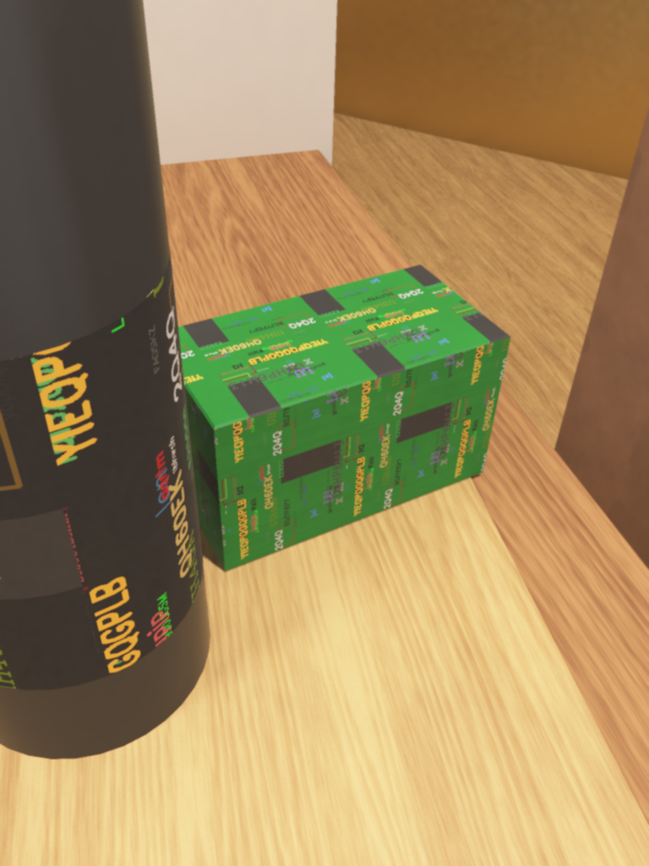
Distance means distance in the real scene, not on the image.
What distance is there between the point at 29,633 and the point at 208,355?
0.13m

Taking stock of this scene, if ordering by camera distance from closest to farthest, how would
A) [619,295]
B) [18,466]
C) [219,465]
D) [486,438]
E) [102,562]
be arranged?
1. [18,466]
2. [102,562]
3. [219,465]
4. [486,438]
5. [619,295]

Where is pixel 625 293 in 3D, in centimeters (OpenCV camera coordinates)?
(30.6, -14.2, 83.6)

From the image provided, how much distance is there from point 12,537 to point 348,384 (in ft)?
0.45

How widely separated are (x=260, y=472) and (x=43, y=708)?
10.7 cm

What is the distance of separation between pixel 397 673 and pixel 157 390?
0.483 feet

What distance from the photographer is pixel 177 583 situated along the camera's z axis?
248 millimetres

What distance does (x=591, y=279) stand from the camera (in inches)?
77.32

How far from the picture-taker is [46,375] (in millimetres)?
174

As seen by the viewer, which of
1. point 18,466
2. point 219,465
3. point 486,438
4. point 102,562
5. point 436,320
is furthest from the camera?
point 486,438

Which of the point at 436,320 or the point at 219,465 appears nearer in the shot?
the point at 219,465

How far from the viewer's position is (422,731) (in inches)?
10.85

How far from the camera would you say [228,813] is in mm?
253

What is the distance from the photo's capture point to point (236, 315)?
0.33m

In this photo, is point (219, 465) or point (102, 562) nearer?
point (102, 562)

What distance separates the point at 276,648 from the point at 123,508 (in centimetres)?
11.2

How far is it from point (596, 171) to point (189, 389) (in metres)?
2.44

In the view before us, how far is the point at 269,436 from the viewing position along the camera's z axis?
0.29 m

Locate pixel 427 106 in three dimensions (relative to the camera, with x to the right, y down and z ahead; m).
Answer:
(0.325, -1.031, 2.605)

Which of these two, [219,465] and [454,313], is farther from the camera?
[454,313]

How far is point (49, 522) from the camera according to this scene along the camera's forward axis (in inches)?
7.81

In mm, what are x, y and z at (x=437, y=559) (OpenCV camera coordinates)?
(46, 51, 334)

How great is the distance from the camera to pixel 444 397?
1.076ft
